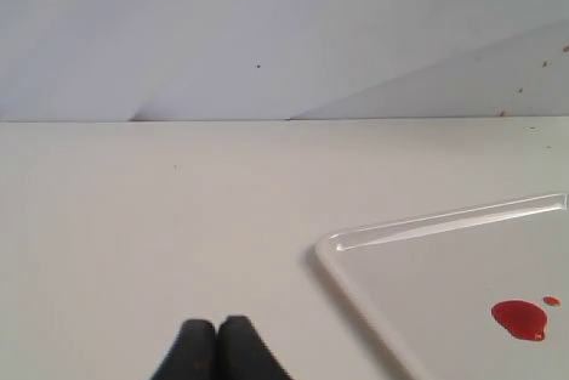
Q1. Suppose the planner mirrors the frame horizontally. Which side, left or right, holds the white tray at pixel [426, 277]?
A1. Left.

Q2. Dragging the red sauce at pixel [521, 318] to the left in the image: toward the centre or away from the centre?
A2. Toward the centre.

